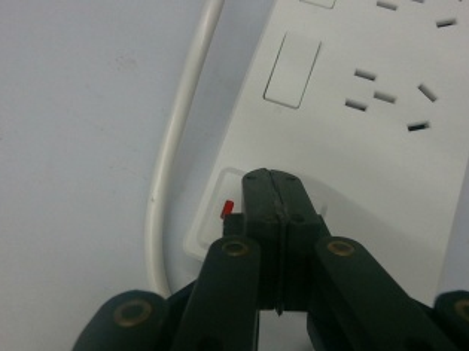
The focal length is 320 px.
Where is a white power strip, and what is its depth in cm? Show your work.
Location: (356, 109)
Edges: (237, 101), (467, 157)
Size in the image = √((467 - 237)² + (157 - 101)²) = 237 px
Real size ≈ 8.2 cm
Distance from the camera = focal length · real size / size in the image = 320 · 8.2 / 237 = 11.1 cm
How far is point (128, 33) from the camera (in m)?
0.156
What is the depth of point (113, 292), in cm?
13.0
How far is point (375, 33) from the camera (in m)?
0.121
